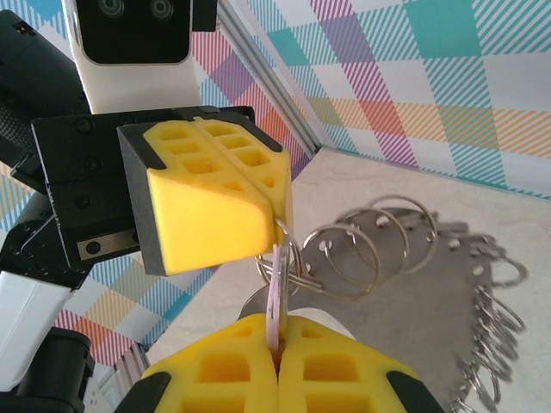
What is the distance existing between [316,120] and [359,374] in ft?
2.869

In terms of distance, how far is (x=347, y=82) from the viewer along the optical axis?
67.0cm

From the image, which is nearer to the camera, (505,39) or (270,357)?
(270,357)

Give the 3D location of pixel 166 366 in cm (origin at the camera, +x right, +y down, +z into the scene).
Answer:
(-2.1, 3.1, 6.7)

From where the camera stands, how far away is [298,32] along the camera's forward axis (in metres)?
0.650

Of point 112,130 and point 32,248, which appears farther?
point 32,248

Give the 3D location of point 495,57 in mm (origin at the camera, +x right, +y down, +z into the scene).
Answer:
(283, -190, 424)

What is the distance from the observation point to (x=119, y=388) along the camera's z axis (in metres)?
0.803

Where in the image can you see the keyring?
(419, 245)

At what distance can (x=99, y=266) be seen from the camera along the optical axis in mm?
769

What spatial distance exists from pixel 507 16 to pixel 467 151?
25.4cm

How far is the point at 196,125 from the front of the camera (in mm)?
129

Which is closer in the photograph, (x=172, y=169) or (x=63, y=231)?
(x=172, y=169)

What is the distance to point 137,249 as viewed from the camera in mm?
160

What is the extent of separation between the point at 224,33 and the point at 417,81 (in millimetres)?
454

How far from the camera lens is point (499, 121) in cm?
49.6

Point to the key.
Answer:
(275, 301)

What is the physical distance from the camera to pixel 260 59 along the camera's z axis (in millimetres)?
811

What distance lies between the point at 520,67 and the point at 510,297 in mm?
309
